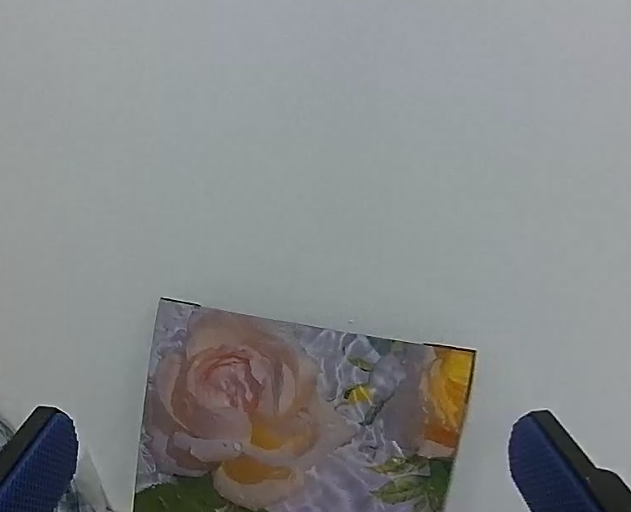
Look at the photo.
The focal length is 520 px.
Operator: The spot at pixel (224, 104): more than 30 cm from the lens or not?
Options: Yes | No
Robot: Yes
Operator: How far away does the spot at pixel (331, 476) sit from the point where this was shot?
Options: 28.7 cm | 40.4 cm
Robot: 40.4 cm
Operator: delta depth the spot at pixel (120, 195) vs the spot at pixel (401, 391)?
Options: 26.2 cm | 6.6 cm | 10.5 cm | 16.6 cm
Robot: 10.5 cm
